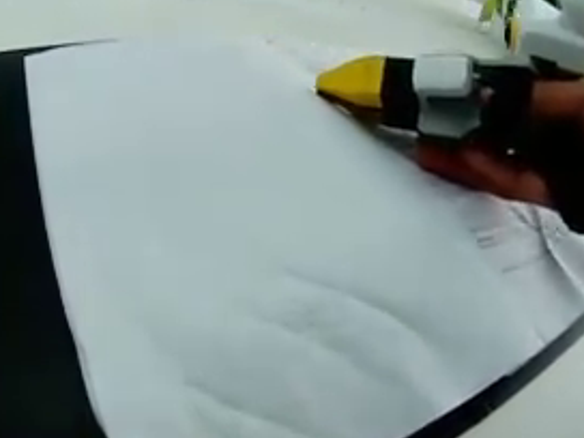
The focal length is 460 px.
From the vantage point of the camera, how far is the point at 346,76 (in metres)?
0.26

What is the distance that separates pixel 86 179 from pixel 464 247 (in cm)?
18.5

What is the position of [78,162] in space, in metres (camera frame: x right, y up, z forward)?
(-0.097, 0.028, 0.191)

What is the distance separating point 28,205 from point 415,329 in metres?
0.17

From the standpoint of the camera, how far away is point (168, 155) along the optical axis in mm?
211

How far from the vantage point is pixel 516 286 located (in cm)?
21.3

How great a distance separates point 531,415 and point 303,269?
0.12 meters

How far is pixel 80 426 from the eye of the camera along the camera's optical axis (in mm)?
111

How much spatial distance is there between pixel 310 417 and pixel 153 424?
50 mm

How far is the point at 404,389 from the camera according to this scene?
0.15 metres

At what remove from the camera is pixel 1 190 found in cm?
16.6

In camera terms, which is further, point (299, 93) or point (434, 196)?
point (299, 93)

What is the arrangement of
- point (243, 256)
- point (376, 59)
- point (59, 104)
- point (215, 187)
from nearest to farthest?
point (243, 256) → point (215, 187) → point (59, 104) → point (376, 59)

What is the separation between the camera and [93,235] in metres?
0.16

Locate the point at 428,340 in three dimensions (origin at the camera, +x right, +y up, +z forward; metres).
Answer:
(0.056, -0.047, 0.171)

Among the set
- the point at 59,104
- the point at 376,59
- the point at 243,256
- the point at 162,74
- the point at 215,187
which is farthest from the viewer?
the point at 162,74

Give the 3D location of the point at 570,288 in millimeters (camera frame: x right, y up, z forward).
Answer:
(165, -36, 228)

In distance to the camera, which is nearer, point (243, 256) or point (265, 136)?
point (243, 256)

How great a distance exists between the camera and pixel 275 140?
24.3cm

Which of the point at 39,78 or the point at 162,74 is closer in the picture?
the point at 39,78

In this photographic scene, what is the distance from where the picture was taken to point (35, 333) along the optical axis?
127 mm

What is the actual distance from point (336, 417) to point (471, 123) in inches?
6.60

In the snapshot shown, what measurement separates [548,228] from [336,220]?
16.5 centimetres
